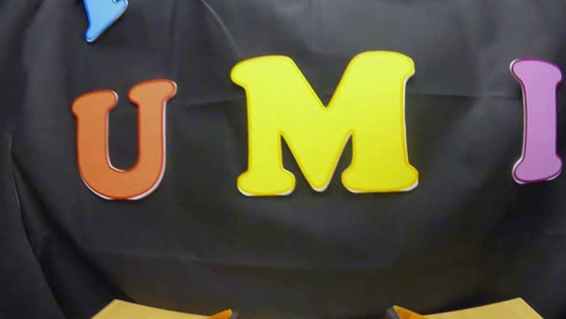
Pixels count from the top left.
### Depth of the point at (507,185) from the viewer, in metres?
0.463

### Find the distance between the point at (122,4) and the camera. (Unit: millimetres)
597

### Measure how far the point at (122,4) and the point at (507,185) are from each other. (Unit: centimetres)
101.8

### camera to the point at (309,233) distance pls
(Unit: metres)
0.538

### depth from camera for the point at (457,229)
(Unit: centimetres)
49.1

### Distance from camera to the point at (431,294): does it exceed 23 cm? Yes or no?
Yes

